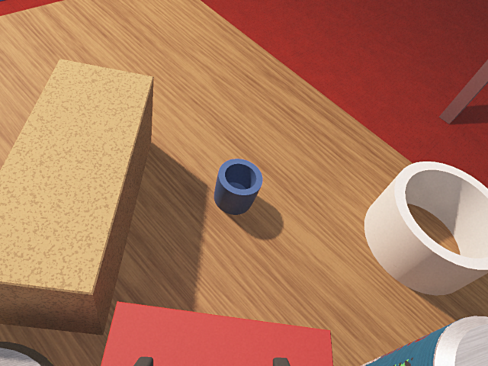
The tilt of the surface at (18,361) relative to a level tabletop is 0°.
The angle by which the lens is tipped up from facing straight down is 38°.
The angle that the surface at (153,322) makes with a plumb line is 90°.
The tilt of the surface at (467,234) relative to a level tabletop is 90°.
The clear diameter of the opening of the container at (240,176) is 2.4cm.
